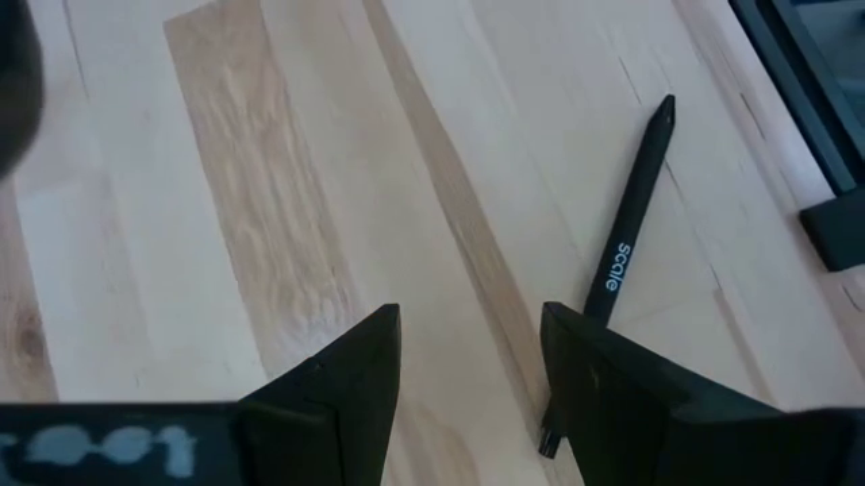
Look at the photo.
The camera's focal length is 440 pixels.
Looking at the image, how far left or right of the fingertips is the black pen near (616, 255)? 5.8cm to the right
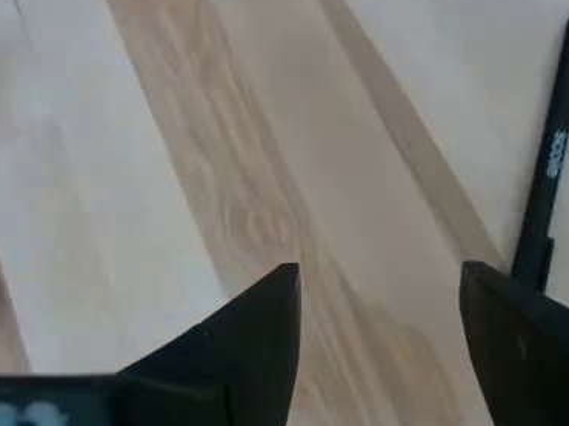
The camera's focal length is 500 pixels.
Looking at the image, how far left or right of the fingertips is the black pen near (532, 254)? 6.4cm to the right
